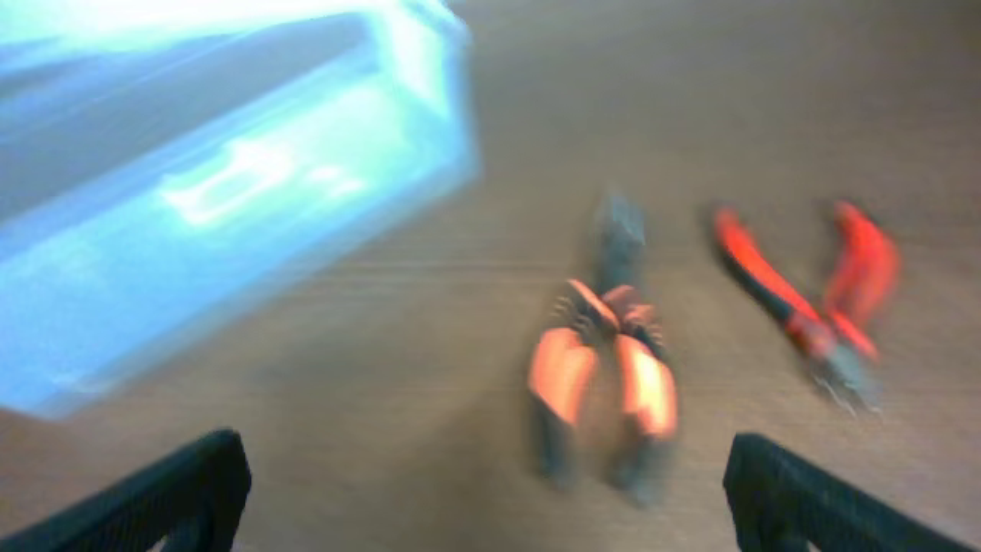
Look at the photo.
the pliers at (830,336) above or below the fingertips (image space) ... Above
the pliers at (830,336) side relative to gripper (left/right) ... Right
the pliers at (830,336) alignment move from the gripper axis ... Right by 14.6cm / down by 4.0cm
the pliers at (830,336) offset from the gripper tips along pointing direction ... 11.0cm
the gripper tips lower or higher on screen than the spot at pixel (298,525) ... Higher
